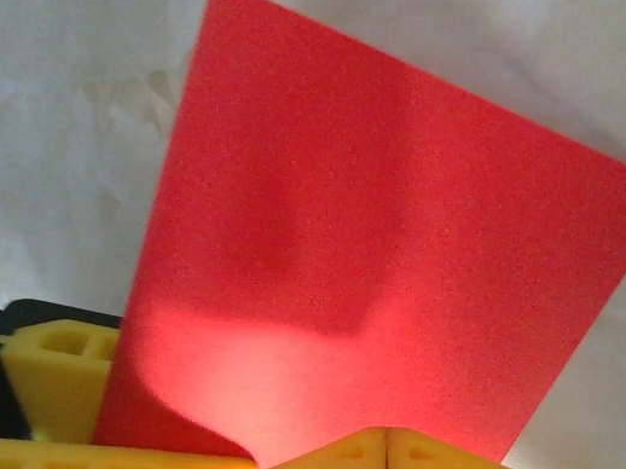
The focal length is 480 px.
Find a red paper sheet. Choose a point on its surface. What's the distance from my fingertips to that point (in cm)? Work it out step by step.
Where the fingertips would meet: pixel (388, 451), depth ~ 9.3 cm
Red paper sheet: pixel (378, 249), depth ~ 9.1 cm
Forward = object depth - fingertip depth = 9.1 - 9.3 = -0.2 cm
Right of the fingertips ~ -0.2 cm
Down from the fingertips ~ -4.0 cm
Total distance = sqrt(forward**2 + right**2 + down**2) = sqrt((-0.2)**2 + (-0.2)**2 + (-4.0)**2) = 4.0 cm
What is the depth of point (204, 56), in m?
0.08
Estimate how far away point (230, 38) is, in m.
0.08
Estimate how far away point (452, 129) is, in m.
0.08
